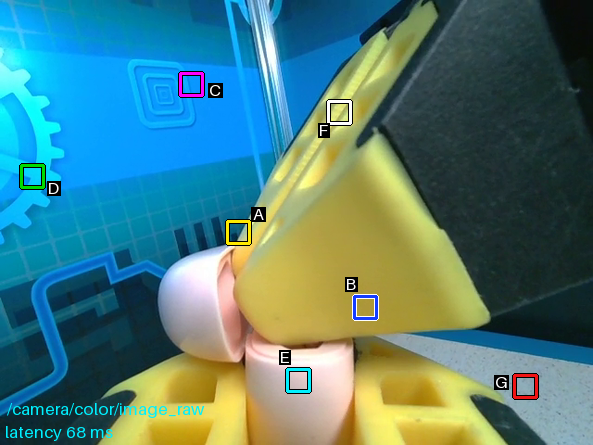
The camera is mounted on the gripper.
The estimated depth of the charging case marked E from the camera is 6 centimeters.
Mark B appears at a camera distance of 6 centimeters.
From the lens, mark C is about 69 centimeters away.
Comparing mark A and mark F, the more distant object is mark A.
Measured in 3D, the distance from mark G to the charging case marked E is 61 centimeters.
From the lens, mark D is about 49 centimeters away.
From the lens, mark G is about 53 centimeters away.
